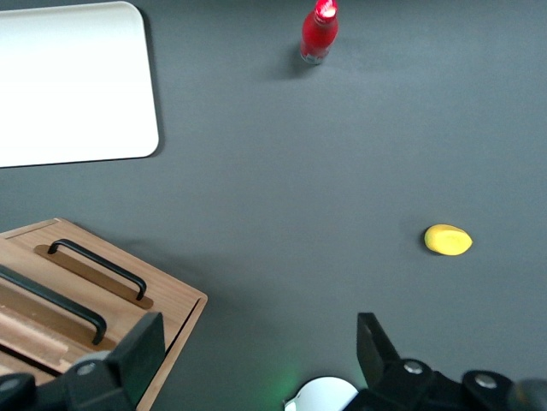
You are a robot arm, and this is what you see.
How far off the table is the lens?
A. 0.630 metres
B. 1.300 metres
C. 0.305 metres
A

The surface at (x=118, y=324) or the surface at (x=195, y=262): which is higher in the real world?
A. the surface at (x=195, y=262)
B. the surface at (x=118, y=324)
B

